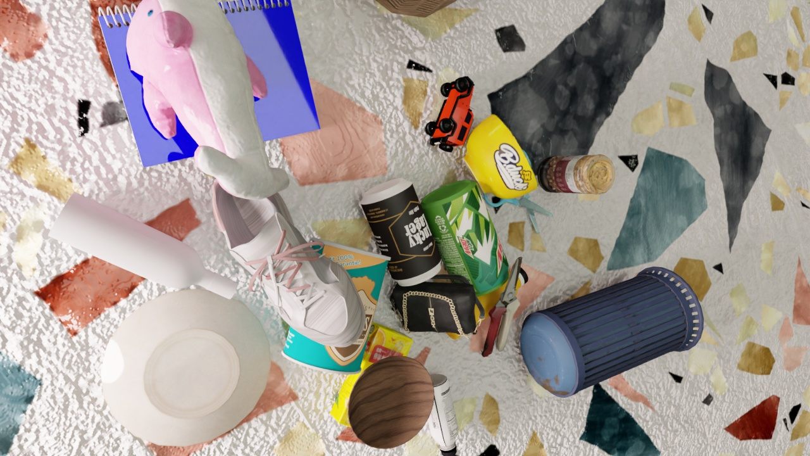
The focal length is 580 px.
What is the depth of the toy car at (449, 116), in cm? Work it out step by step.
Opposite edges: (468, 77), (440, 149)
True size ≈ 10.5 cm
Size in pixels = √((468 − 440)² + (149 − 77)²) = 77 px
Depth = focal length × true size ÷ size in pixels = 580 × 10.5 ÷ 77 = 79.1 cm
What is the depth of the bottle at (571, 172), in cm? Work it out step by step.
Opposite edges: (537, 174), (614, 174)
True size ≈ 11.3 cm
Size in pixels = 614 − 537 = 77 px
Depth = focal length × true size ÷ size in pixels = 580 × 11.3 ÷ 77 = 85.1 cm
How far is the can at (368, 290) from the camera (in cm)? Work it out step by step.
Opposite edges: (351, 247), (319, 369)
True size ≈ 15.4 cm
Size in pixels = √((351 − 319)² + (369 − 247)²) = 126 px
Depth = focal length × true size ÷ size in pixels = 580 × 15.4 ÷ 126 = 70.9 cm
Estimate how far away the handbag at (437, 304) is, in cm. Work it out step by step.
Opposite edges: (392, 306), (482, 306)
True size ≈ 12.1 cm
Size in pixels = 482 − 392 = 90 px
Depth = focal length × true size ÷ size in pixels = 580 × 12.1 ÷ 90 = 78.0 cm
